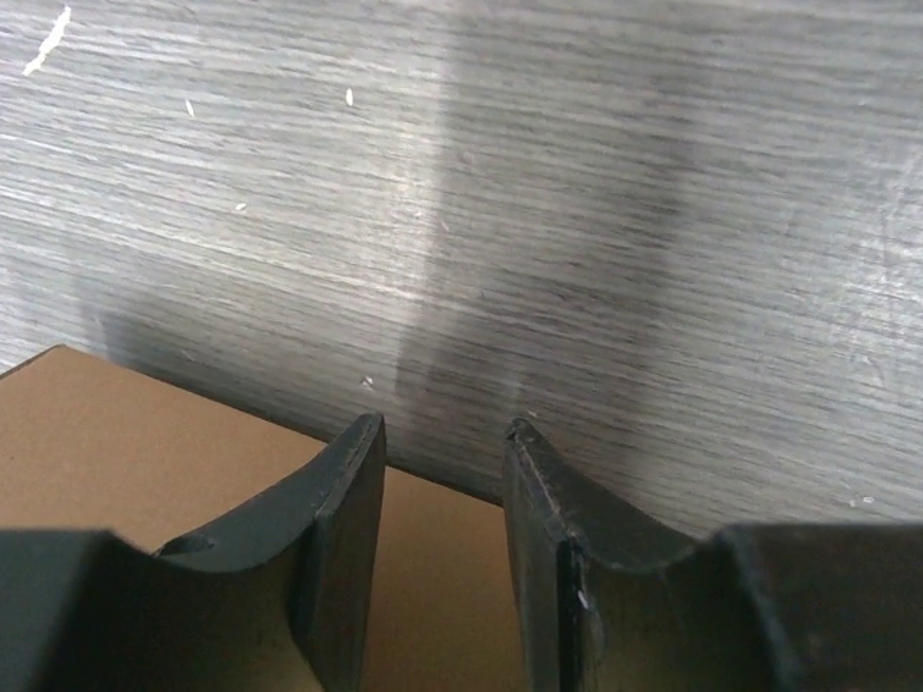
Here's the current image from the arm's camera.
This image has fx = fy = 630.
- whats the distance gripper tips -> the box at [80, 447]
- 9.5 cm
